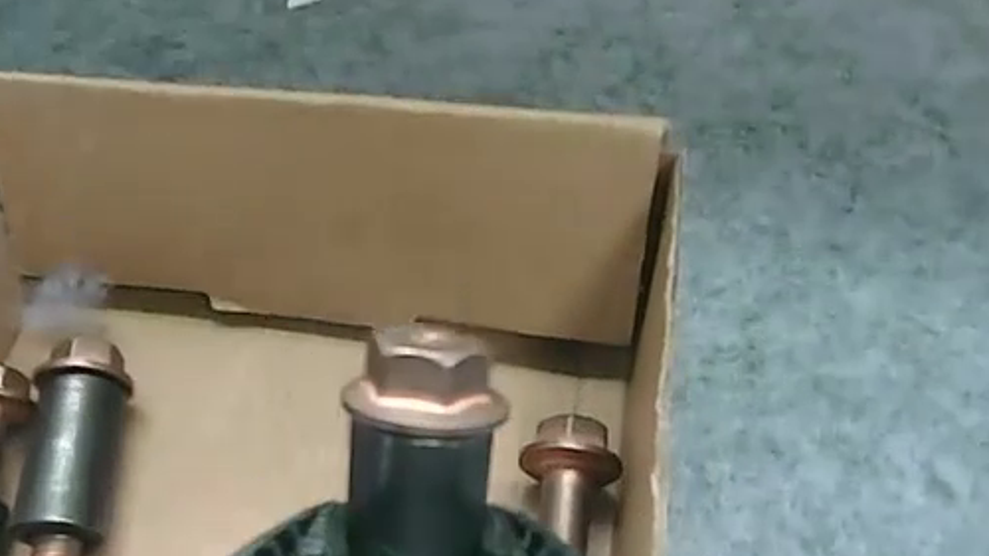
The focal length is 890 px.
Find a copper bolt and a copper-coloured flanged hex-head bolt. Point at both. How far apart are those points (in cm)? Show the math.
Copper bolt: pixel (570, 458), depth ≈ 17.5 cm
Copper-coloured flanged hex-head bolt: pixel (82, 382), depth ≈ 18.9 cm
Gap in the image plane ≈ 10.2 cm
Depth gap = 18.9 - 17.5 = 1.4 cm
Distance = sqrt(gap in the image plane^2 + depth gap^2) = sqrt(10.2^2 + 1.4^2) = 10.3 cm
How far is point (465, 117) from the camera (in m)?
0.173
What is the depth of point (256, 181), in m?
0.190
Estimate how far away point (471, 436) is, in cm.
10.6
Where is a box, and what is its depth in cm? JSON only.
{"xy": [268, 224], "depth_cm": 19.6}
